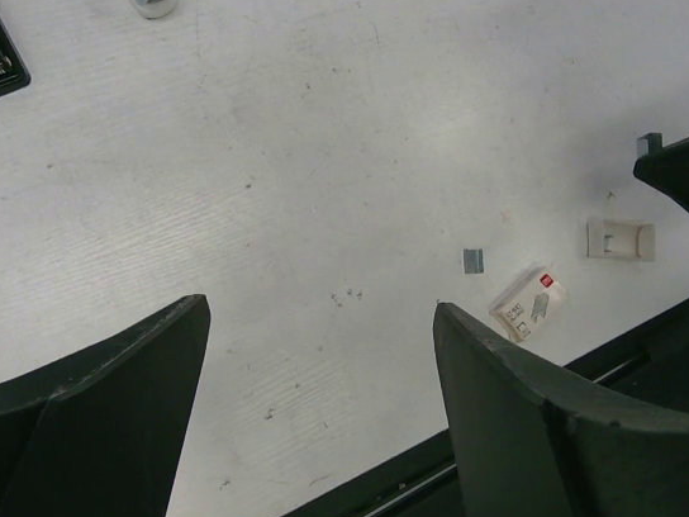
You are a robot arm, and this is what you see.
Could you figure out which of the spot at (684, 268) and the spot at (248, 155) is farther away?
(A) the spot at (248, 155) (B) the spot at (684, 268)
-> (B)
Which of the spot at (283, 406) and the spot at (22, 439) is at the front, depth-wise?
(A) the spot at (283, 406) (B) the spot at (22, 439)
-> (B)
how far the spot at (248, 155) from the spot at (684, 268)
(A) 70.1 centimetres (B) 37.0 centimetres (C) 19.6 centimetres
-> (B)
